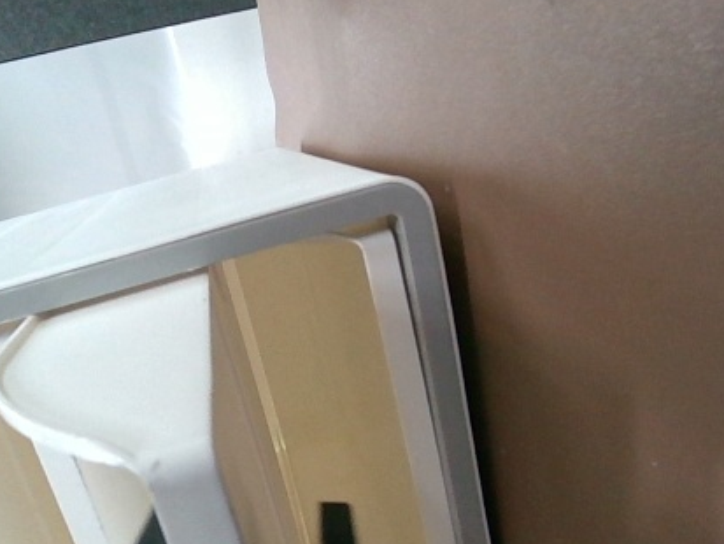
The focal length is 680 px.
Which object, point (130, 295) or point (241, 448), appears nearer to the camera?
point (241, 448)

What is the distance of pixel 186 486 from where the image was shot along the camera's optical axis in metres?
0.117

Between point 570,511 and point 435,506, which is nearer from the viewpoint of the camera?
point 570,511

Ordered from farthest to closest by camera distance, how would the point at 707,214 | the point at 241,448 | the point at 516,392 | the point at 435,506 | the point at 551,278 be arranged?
the point at 435,506
the point at 516,392
the point at 551,278
the point at 241,448
the point at 707,214

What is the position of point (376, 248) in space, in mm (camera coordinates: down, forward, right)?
(-8, 245, 4)

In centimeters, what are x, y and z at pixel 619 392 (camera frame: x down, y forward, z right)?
(2.8, 16.3, 6.0)

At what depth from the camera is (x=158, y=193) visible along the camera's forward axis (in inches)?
15.26

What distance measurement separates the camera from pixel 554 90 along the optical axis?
16.2 cm

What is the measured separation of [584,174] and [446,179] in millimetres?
90

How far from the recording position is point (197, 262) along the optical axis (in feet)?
0.735

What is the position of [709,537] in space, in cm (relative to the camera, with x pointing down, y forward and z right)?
(5.4, 14.1, 7.0)

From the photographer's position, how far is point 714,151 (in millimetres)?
118

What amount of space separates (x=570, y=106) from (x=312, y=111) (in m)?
0.330

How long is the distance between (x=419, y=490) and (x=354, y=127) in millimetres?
186

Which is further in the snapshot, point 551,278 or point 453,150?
point 453,150

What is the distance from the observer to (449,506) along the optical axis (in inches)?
10.87

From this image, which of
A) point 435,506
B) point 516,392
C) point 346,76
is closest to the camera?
point 516,392

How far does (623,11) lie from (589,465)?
11.4 centimetres

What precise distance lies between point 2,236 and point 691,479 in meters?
0.376

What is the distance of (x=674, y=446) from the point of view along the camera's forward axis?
0.479 feet

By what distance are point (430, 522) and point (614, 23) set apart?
210mm

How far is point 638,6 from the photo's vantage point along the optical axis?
12.8 cm

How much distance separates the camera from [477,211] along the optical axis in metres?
0.224
